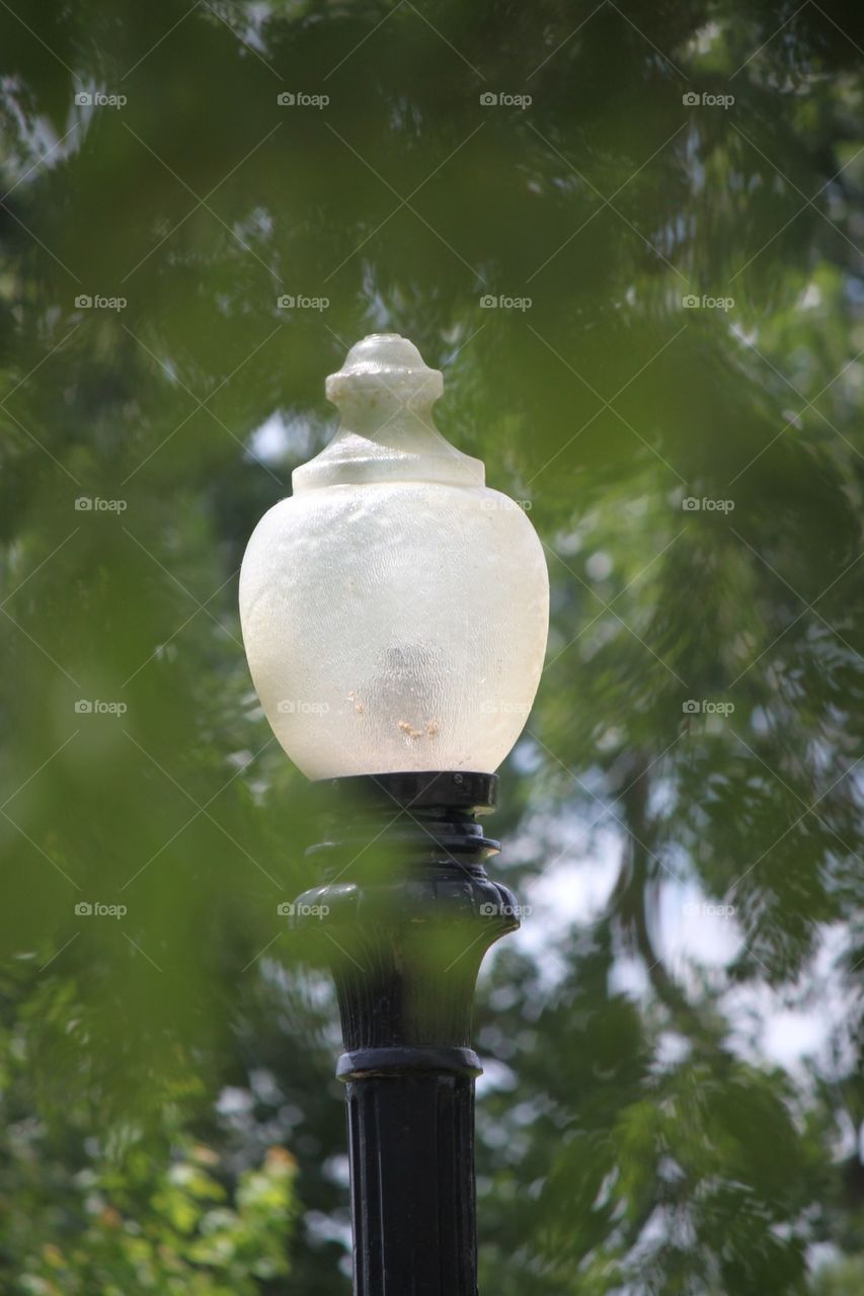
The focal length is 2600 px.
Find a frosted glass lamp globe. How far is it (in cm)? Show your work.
Location: (392, 590)
Edge pixels: (380, 333), (403, 768)
Size in the image = √((403 − 380)² + (768 − 333)²) = 436 px
Real size ≈ 59.0 cm
Depth = focal length × real size / size in the image = 2600 × 59.0 / 436 = 351.8 cm
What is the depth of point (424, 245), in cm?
278.2
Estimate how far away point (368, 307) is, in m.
2.814
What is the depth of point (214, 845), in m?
2.537
